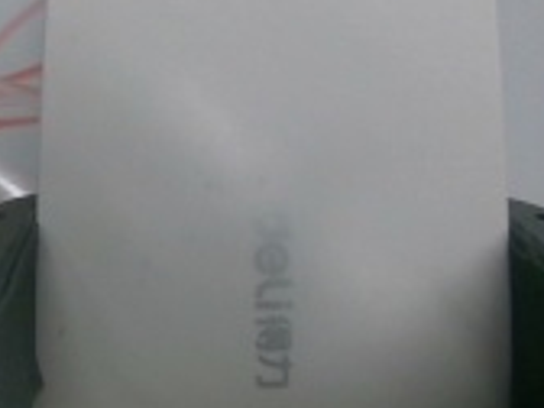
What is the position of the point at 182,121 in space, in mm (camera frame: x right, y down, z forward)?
(-11, -10, 86)

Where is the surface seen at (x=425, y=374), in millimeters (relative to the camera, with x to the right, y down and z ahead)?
(18, 20, 87)

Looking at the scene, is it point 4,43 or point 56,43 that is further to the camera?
point 4,43

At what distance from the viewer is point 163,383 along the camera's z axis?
0.084m

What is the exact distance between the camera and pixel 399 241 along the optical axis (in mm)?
88

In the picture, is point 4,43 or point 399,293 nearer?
point 399,293

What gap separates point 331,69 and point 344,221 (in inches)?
0.75

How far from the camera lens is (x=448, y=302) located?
3.47 inches

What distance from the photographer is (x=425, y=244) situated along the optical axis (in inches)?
3.48

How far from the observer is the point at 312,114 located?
88 mm

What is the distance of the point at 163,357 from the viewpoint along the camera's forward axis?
0.084 m

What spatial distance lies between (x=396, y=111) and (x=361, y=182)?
0.40 inches

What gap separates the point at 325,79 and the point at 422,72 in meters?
0.012

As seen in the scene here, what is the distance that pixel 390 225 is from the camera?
0.088 m

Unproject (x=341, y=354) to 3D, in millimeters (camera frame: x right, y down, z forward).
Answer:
(8, 18, 86)

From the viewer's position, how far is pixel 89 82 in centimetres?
8.7

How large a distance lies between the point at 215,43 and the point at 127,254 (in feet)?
0.093

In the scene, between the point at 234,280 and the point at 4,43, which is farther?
the point at 4,43

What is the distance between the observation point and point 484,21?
9.3cm

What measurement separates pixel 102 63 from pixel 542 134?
0.282ft

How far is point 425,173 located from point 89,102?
4.3 centimetres
